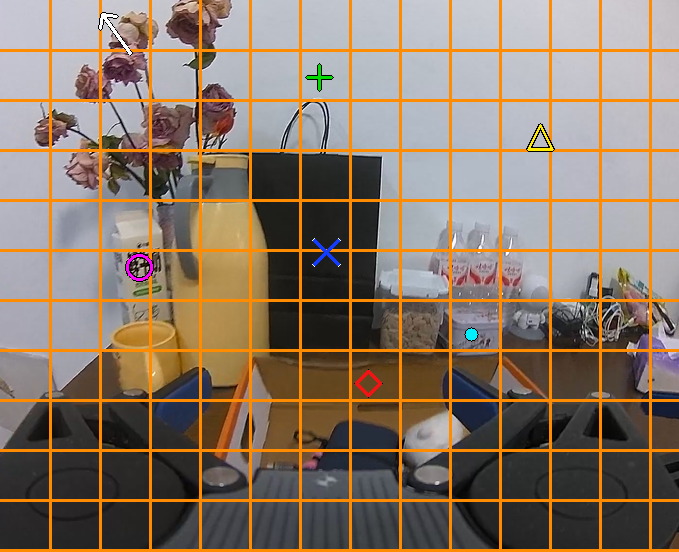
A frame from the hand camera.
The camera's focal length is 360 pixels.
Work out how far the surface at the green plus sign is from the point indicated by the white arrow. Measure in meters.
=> 0.549
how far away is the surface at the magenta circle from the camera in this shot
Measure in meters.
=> 0.506
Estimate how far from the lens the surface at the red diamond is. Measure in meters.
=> 0.437
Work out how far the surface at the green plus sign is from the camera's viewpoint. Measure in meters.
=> 0.612
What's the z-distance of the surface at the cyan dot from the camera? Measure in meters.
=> 0.602
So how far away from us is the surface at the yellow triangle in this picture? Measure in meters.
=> 0.655
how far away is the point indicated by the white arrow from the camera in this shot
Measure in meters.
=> 0.528
